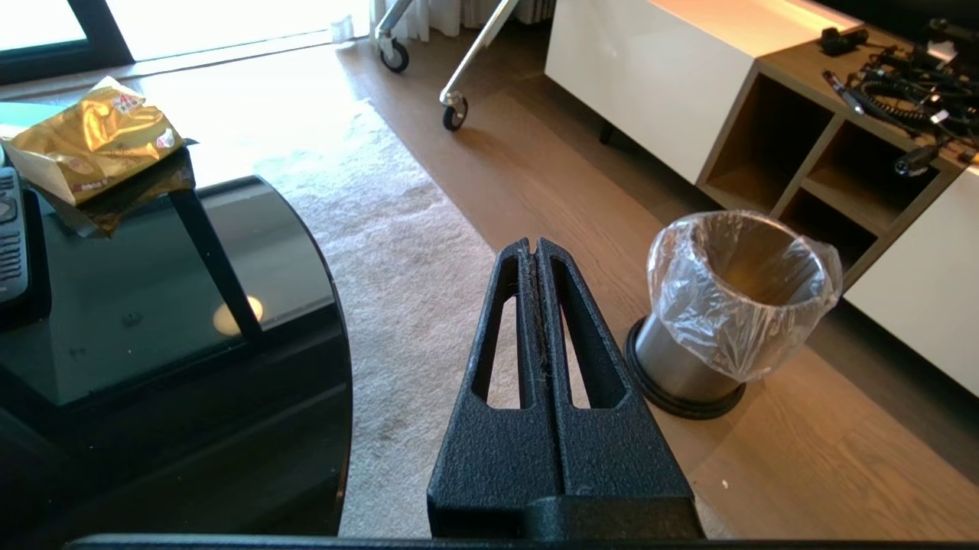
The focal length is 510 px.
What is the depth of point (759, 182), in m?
1.124
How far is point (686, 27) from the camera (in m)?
1.018
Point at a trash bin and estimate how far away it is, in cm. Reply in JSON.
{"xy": [736, 344], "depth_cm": 64.7}
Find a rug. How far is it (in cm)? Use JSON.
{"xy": [409, 257], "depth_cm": 109.0}
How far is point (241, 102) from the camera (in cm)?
145.3
